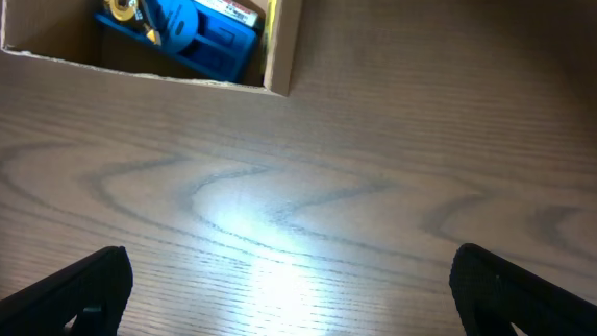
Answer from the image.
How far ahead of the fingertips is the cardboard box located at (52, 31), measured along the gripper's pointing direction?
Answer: 20.5 cm
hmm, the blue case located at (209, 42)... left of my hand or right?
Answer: left
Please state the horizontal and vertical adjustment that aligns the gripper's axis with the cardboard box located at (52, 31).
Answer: left 18.8 cm; up 4.4 cm
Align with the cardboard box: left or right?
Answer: left
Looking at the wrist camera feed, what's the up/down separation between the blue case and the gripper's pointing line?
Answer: up 3.3 cm
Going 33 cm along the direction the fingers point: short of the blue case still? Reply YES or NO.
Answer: NO
